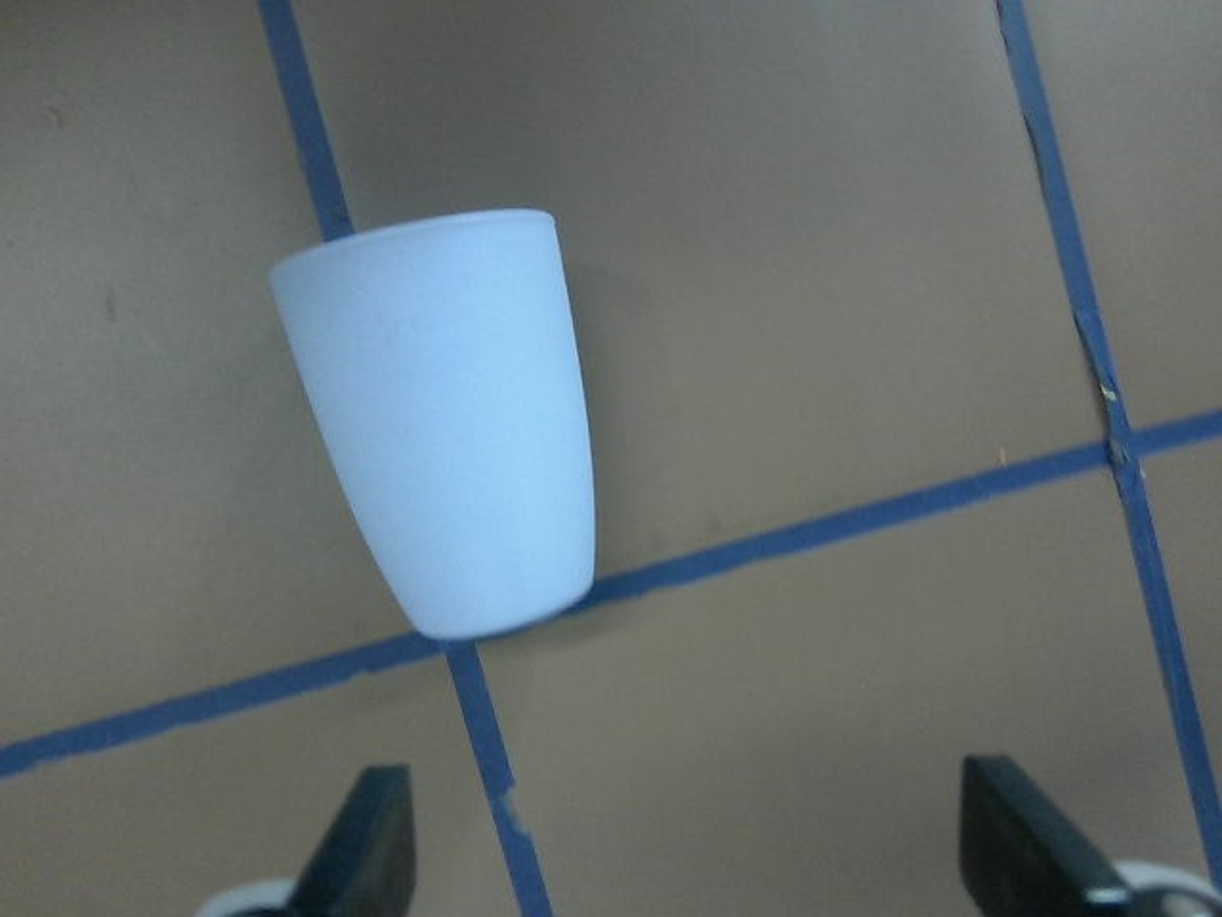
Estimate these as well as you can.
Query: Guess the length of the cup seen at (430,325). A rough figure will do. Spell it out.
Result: twelve centimetres
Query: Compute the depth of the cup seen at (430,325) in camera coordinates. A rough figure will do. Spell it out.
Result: twenty-four centimetres
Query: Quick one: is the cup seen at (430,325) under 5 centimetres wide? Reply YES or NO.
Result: NO
